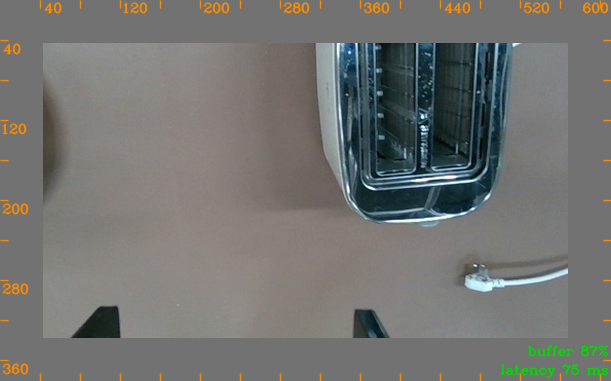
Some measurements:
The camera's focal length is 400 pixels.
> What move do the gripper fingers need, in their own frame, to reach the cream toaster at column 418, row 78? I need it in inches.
The fingertips need to go 5.8 in right, 4.8 in up and 7.9 in forward.
